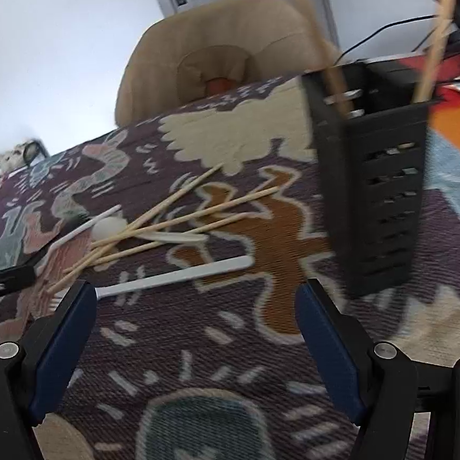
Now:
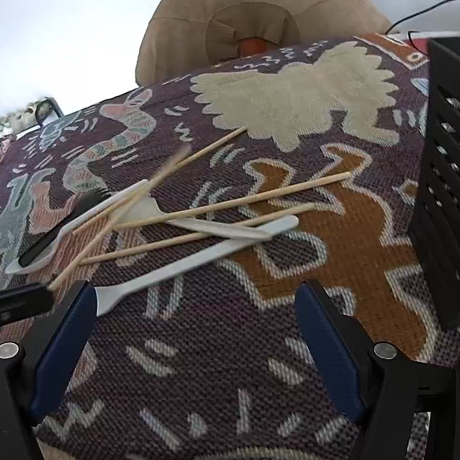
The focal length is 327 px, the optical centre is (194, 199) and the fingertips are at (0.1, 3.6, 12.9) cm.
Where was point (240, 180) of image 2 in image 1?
[191, 200]
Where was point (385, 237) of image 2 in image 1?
[303, 233]
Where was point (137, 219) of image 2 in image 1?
[111, 235]
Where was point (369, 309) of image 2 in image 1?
[285, 287]
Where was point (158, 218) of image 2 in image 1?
[127, 233]
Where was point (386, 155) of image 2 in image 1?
[313, 170]
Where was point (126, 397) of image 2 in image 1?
[100, 364]
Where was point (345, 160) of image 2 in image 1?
[277, 178]
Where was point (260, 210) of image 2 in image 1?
[205, 221]
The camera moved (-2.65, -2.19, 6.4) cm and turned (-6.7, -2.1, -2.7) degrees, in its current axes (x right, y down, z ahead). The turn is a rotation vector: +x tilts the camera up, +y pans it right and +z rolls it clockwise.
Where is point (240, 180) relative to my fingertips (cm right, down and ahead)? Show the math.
Match in image 1: (191, 200)
Lens distortion: small
Corrected for the turn = (191, 200) rotated by (6.7, 2.1, 2.7) degrees = (204, 162)
Shift in x = 204 − 240 = -36 px
Pixels from centre = 204 − 194 = 10 px
Depth = (focal length × move right − pixels from centre × move ahead) ÷ shift = (327 × (-2.65) − 10 × 6.4) ÷ (-36) = (-866.55 − 64) ÷ (-36) = -930.55 ÷ (-36) = 25.8 cm
Right of the camera = (x − centre x) × depth ÷ focal length = (240 − 194) × 25.8 ÷ 327 = 3.6 cm
Down from the camera = (y − centre y) × depth ÷ focal length = (180 − 199) × 25.8 ÷ 327 = -1.5 cm
From the fingertips = (right, down, depth) − fingertips = (3.6, -1.5, 25.8) − (0.1, 3.6, 12.9) = (3.5, -5.1, 12.9) cm
Is that point where the fingertips would close? no
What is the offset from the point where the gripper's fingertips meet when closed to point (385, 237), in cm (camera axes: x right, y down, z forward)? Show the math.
Match in image 1: (303, 233)
Lens distortion: too large to triangulate
Depth ≈ 17.8 cm
Right of the camera ≈ 11.9 cm
Down from the camera ≈ 2.3 cm
From the fingertips = (right, down, depth) − fingertips = (11.9, 2.3, 17.8) − (0.1, 3.6, 12.9) = (11.8, -1.3, 4.9) cm
Is that point where the fingertips would close? no
